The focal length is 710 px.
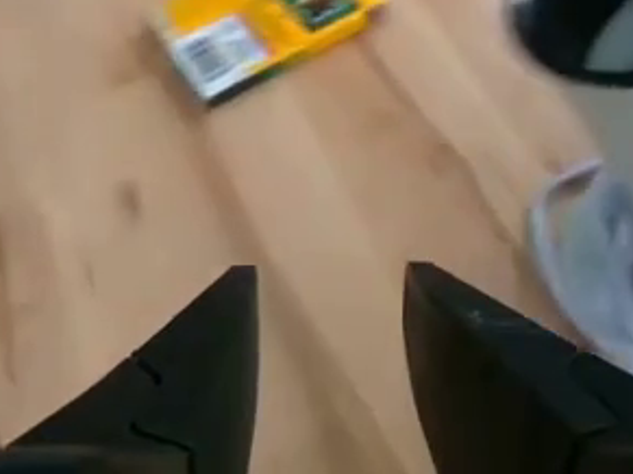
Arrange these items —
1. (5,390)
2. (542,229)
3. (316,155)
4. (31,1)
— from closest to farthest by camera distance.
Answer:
1. (5,390)
2. (542,229)
3. (316,155)
4. (31,1)

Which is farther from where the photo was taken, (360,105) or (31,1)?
(31,1)

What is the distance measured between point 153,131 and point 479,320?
289 mm

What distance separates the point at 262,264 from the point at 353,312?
1.80 inches

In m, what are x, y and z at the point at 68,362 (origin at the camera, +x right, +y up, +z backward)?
(-0.105, -0.052, -0.298)

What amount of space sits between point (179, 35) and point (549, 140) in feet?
0.64

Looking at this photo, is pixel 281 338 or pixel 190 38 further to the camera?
pixel 190 38

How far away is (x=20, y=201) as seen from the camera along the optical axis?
0.33m

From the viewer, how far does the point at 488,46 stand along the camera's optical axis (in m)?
0.37

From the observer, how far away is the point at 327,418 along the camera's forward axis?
286 mm

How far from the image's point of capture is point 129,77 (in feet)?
1.21

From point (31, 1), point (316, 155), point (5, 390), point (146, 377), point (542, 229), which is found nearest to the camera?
point (146, 377)

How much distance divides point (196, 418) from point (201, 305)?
0.094ft

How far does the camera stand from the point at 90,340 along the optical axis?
0.992 ft

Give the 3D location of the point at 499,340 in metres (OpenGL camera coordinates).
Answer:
(0.021, -0.012, -0.083)

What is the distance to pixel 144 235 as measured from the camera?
0.32 metres

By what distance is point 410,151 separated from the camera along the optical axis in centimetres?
34.3

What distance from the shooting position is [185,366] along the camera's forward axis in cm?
7.3

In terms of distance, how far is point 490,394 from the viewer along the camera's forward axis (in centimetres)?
8.2

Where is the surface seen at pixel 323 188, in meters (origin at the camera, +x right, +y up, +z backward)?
(0.003, 0.023, -0.334)

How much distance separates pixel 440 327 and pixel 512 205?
0.24m

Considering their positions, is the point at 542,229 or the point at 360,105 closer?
the point at 542,229

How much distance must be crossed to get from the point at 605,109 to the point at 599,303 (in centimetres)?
11.7
